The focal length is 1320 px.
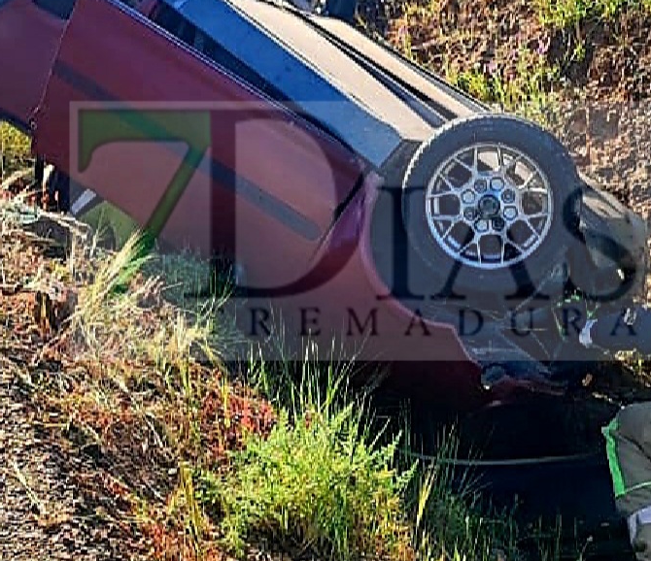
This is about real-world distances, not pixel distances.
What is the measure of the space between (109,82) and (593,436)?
2404 mm

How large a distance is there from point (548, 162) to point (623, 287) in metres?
0.66

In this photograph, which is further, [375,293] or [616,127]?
[616,127]

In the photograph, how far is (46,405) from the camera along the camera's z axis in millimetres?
4201

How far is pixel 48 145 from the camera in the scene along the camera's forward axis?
5.36 m

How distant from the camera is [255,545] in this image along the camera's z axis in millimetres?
3699

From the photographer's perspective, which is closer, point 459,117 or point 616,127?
point 459,117

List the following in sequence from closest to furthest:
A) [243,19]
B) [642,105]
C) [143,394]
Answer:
[143,394] → [243,19] → [642,105]

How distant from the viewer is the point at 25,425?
4037mm

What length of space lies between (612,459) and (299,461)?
137cm

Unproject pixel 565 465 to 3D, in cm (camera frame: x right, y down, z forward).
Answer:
(90, 70, 499)

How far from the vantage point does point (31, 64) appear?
582cm

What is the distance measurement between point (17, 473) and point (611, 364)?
277cm

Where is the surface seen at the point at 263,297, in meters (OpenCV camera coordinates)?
(-0.23, 0.06, 5.03)

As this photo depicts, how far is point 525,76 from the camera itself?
7.15 m

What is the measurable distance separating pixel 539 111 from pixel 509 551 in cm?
307

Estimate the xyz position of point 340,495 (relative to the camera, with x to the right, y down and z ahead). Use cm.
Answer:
(4, 61, 381)

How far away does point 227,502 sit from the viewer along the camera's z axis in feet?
12.5

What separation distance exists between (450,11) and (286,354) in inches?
150

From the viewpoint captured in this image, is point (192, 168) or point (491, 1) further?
point (491, 1)

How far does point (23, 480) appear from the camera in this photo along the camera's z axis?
12.3 feet

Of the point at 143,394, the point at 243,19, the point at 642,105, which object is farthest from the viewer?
the point at 642,105

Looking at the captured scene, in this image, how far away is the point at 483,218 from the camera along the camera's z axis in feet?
15.0
